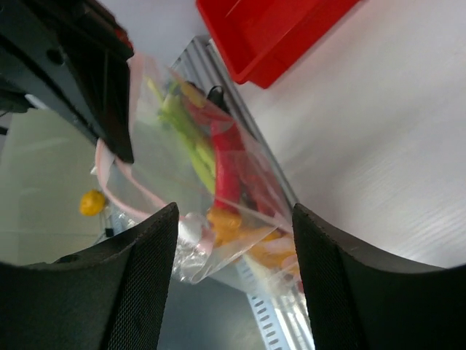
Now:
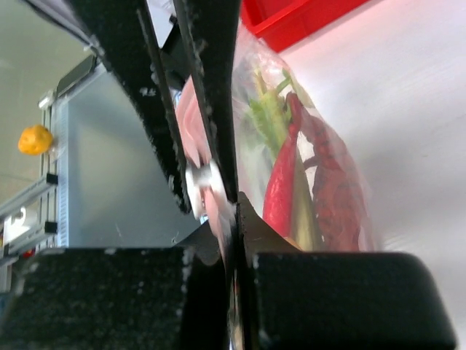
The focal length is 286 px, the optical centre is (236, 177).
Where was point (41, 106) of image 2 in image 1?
[92, 172]
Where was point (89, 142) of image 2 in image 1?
hidden
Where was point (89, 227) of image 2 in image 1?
hidden
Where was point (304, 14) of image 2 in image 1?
[276, 54]
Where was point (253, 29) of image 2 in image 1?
[237, 77]
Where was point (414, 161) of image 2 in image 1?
[398, 160]
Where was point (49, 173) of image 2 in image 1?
[106, 227]
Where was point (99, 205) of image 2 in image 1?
hidden
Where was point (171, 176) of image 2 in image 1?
moved
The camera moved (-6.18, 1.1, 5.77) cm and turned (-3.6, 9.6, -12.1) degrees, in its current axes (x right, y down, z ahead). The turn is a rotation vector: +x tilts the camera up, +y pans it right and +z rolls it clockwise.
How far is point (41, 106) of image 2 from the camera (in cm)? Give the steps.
Same point in image 1: (92, 172)
Lens distortion: small
Without the rotation = (92, 172) rotated by (3.6, -9.6, 12.1) degrees = (32, 114)
Shift in x = 32 - 41 = -9 px, too small to triangulate
Estimated depth ≈ 73.0 cm
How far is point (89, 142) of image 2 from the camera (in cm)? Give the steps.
Same point in image 1: hidden, so can't triangulate
Estimated depth ≈ 63.6 cm
